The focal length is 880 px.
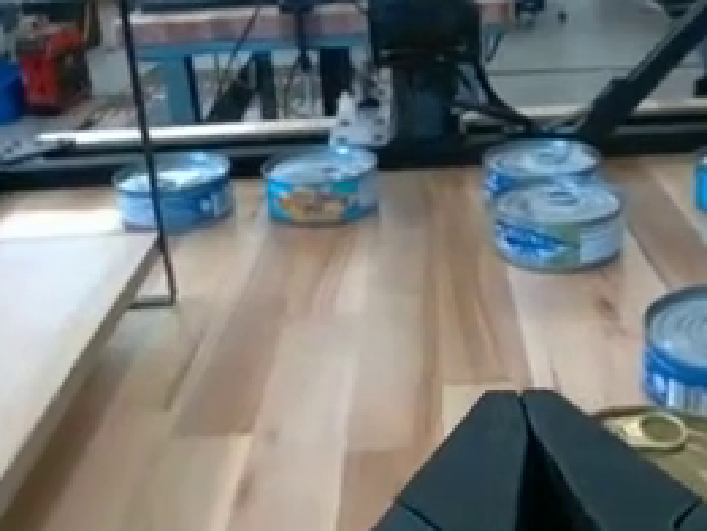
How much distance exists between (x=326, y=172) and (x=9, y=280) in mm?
242

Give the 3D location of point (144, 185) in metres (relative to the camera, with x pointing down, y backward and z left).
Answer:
(-0.058, -0.666, 0.151)

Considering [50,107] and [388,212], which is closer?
[388,212]

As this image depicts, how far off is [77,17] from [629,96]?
4.59 meters

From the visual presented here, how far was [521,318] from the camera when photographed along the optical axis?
19.04 inches

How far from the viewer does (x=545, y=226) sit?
1.725ft

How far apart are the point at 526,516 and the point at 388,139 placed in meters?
0.68

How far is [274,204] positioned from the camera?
0.65 meters

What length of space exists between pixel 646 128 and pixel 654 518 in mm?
716

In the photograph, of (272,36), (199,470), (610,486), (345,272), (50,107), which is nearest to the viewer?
(610,486)

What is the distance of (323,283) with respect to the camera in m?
0.55

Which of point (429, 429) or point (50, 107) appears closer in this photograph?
point (429, 429)

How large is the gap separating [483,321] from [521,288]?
48 millimetres

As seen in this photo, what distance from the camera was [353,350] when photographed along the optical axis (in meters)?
0.47

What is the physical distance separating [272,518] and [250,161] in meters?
0.46

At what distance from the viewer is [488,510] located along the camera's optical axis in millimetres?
71

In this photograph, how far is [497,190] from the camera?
0.61m

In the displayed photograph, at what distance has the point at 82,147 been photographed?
81.8 cm

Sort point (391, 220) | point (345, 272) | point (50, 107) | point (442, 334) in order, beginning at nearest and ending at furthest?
point (442, 334), point (345, 272), point (391, 220), point (50, 107)

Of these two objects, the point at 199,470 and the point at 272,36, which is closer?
the point at 199,470

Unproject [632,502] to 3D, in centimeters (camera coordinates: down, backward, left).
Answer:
(2.0, -7.2, -2.4)

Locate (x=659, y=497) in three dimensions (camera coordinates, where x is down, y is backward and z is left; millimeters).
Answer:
(20, -72, -26)

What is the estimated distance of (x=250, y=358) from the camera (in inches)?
18.66
